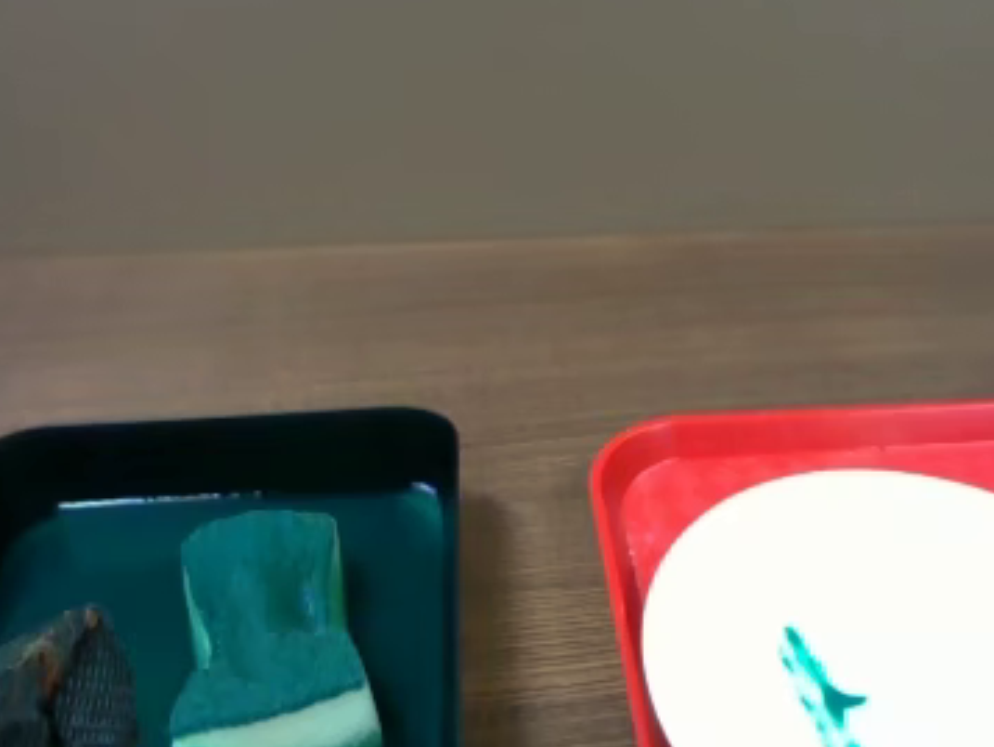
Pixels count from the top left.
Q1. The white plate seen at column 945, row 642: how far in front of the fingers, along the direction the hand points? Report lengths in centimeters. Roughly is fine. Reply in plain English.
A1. The fingertips would draw level with the white plate seen at column 945, row 642 after a forward move of 16 centimeters.

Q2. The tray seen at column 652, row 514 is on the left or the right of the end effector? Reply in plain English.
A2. To center on the tray seen at column 652, row 514, the arm must translate right.

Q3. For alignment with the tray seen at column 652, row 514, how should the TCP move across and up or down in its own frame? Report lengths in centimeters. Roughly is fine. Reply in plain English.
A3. In the tool frame, pointing the fingers straight at the tray seen at column 652, row 514 calls for a shift of 3 centimeters right and 16 centimeters down.

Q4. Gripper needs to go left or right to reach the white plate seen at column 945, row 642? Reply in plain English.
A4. Relative to the end effector, the white plate seen at column 945, row 642 falls on the right.

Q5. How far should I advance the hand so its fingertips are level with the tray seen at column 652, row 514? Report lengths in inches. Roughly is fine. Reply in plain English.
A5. Along the tool axis, the tray seen at column 652, row 514 sits beyond the tool tip by 9 inches.

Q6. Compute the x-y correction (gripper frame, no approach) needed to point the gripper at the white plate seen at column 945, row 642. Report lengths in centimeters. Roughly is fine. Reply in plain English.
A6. The sideways and vertical offset from the gripper's axis to the white plate seen at column 945, row 642 is 12 centimeters right and 16 centimeters down.

